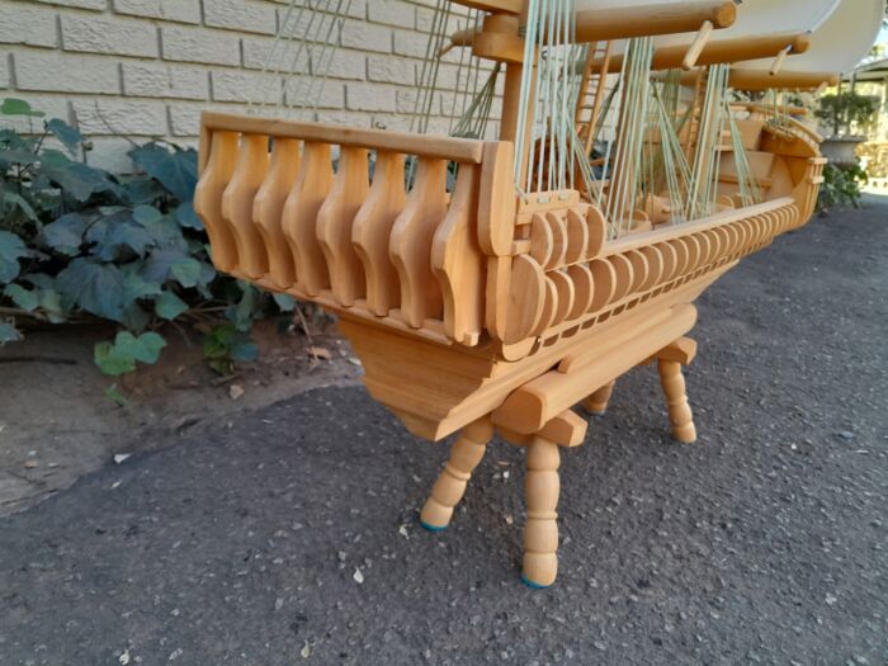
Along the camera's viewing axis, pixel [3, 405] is one hundred sixty-two centimetres out.
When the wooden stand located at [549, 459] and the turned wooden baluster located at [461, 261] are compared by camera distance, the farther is the wooden stand.
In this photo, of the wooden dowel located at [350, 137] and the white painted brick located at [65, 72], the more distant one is the white painted brick.
